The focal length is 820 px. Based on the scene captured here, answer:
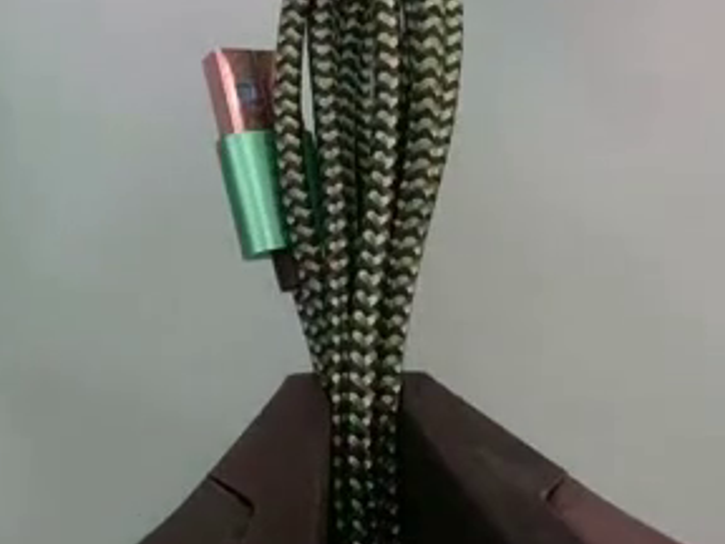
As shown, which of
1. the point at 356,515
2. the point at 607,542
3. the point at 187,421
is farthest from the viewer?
the point at 187,421

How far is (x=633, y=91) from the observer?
0.22m

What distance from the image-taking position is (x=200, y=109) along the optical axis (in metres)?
0.21

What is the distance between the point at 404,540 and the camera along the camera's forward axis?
0.320 ft

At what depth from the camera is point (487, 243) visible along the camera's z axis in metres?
0.21

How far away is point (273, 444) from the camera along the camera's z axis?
8.1cm

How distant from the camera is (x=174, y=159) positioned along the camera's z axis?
211mm

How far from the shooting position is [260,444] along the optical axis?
0.267 ft

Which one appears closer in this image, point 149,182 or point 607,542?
point 607,542

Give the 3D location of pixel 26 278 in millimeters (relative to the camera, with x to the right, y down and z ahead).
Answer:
(-86, 2, 203)

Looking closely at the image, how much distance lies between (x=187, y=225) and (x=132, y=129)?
31 millimetres

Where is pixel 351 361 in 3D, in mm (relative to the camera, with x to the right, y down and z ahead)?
(-2, 11, 102)

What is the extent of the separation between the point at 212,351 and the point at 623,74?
0.418 feet

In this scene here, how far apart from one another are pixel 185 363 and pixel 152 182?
48 mm

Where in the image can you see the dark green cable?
(353, 159)

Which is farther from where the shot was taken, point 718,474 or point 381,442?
point 718,474

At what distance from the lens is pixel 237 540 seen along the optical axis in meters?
0.06

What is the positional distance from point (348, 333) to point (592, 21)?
0.15 metres
